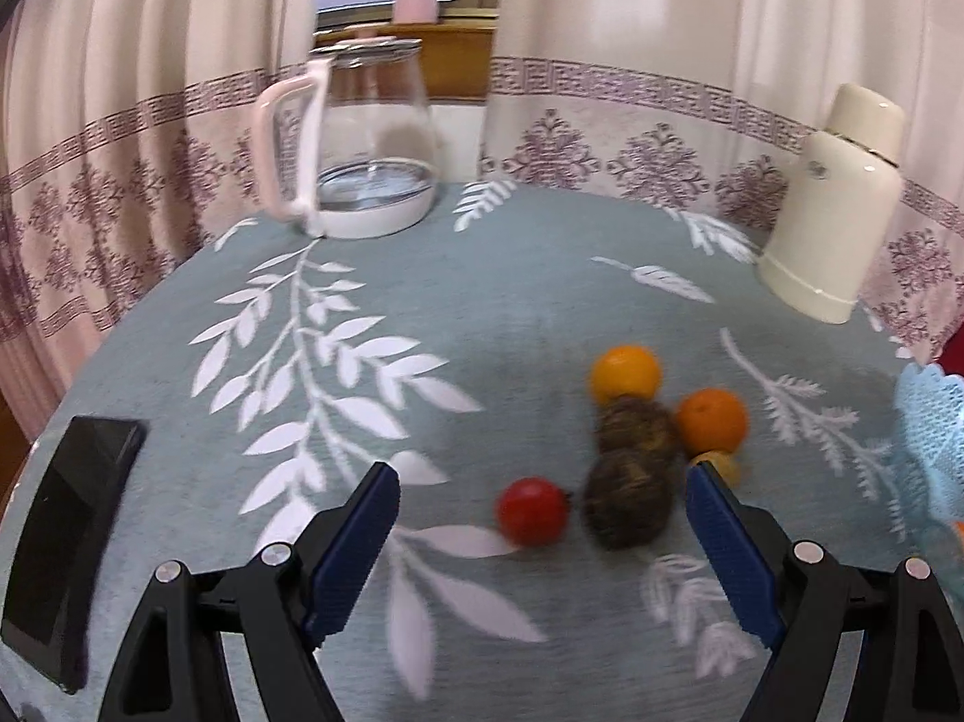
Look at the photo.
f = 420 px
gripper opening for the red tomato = 0.029m.
